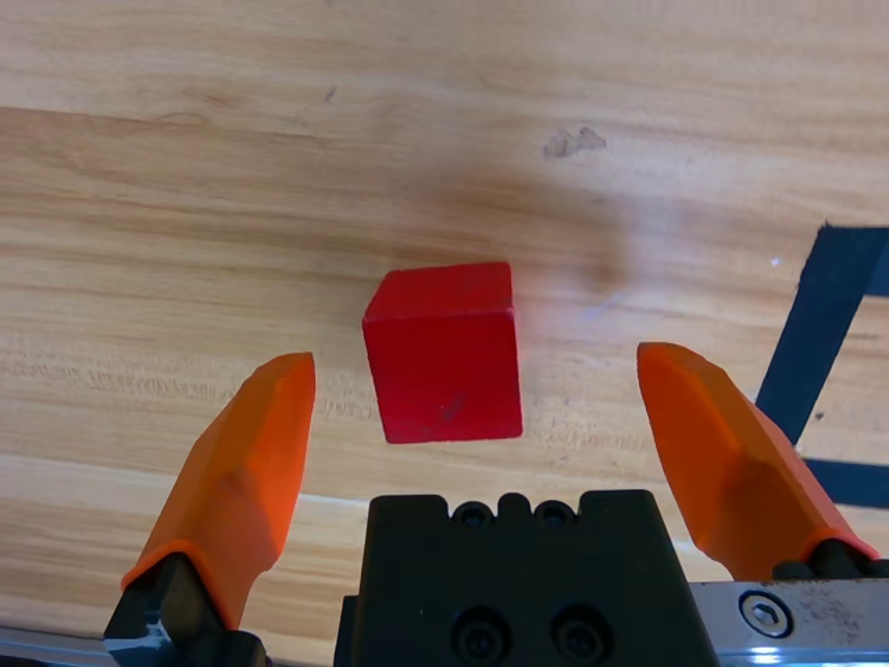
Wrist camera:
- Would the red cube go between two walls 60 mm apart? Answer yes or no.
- Yes.
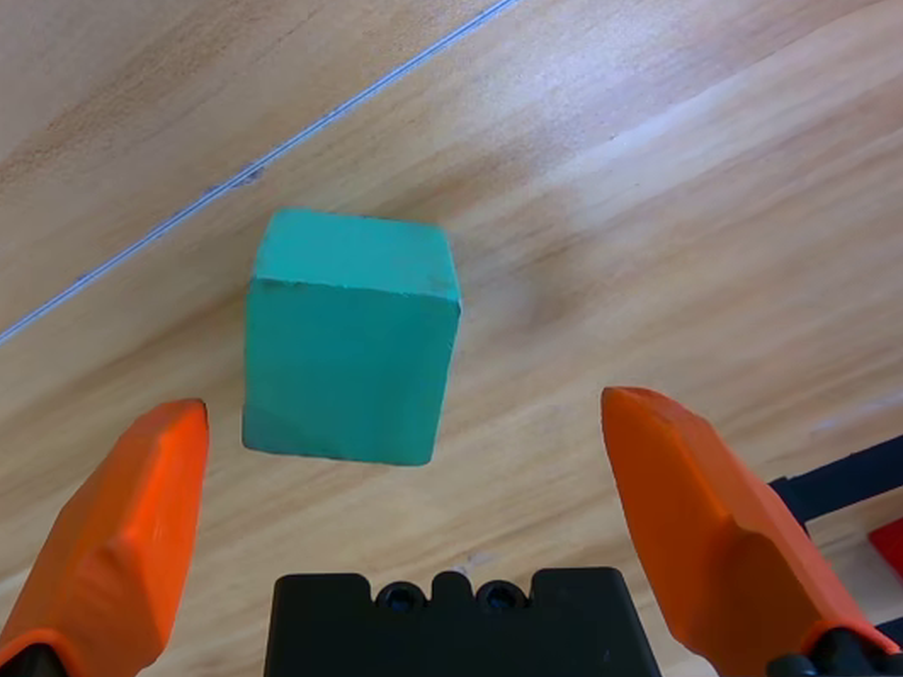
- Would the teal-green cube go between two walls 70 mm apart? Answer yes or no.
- Yes.
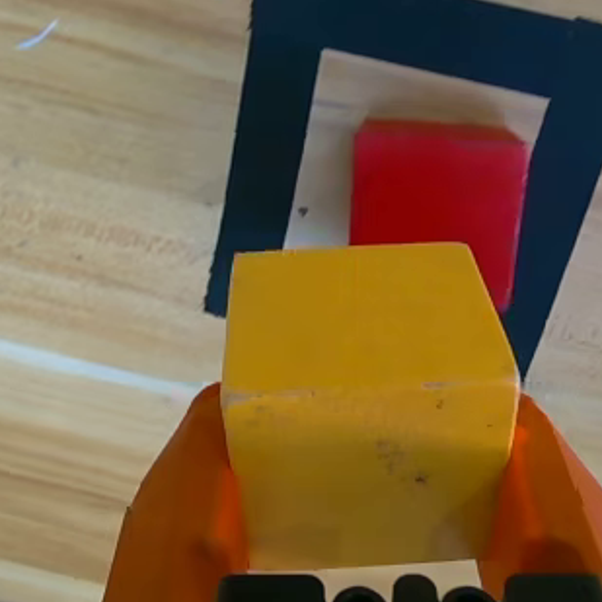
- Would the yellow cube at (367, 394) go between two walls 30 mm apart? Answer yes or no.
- No.
